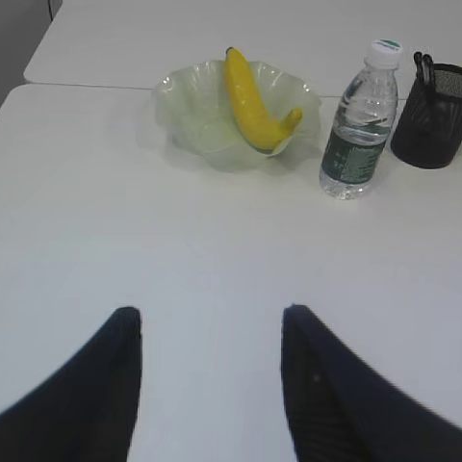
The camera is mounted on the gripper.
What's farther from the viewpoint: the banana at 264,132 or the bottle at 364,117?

banana

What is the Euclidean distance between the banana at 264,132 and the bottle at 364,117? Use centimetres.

13.1

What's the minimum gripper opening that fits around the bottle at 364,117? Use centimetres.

5.8

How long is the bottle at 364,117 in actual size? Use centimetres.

17.7

